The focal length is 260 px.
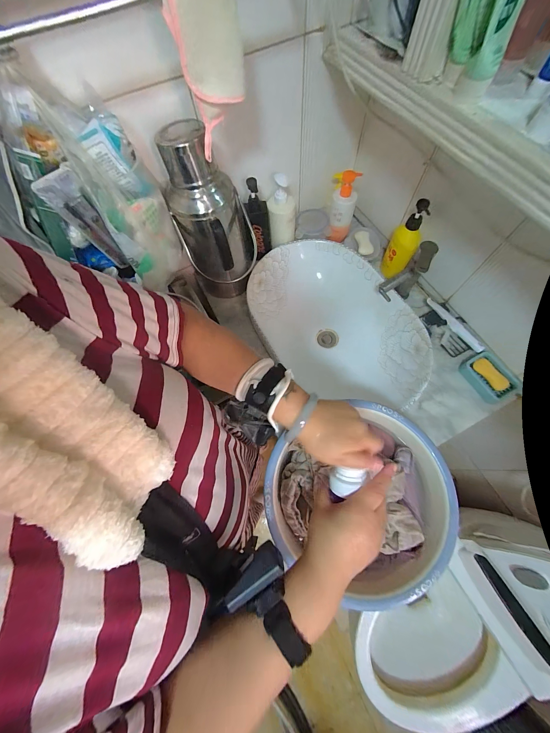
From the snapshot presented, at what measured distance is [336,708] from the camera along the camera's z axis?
3.304 feet

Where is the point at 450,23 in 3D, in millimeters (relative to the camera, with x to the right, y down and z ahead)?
(240, -468, 352)

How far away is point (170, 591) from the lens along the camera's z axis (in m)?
0.23

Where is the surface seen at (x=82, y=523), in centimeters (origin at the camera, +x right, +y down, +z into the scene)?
(-12.3, 10.0, 16.4)

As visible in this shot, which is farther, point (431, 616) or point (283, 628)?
point (431, 616)

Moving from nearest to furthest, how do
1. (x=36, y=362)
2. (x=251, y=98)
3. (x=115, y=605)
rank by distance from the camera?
1. (x=36, y=362)
2. (x=115, y=605)
3. (x=251, y=98)

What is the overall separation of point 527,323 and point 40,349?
873mm

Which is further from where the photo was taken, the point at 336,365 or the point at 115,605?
the point at 336,365

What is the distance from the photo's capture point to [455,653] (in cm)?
77.6

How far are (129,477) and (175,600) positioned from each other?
129 millimetres

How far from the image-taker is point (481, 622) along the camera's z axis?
0.80 meters

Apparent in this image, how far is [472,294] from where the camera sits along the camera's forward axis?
0.66m

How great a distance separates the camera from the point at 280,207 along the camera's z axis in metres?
0.73

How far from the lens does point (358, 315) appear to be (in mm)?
798

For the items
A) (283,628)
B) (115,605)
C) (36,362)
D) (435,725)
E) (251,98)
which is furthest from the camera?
(435,725)

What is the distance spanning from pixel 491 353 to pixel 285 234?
26.04 inches

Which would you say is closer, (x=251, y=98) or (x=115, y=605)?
(x=115, y=605)

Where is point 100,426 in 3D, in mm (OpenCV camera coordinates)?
(-128, 44, 189)

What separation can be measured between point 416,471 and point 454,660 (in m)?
0.75

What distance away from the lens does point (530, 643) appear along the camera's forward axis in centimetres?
68.2

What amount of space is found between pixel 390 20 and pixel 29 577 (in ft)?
2.80

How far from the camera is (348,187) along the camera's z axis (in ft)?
2.39
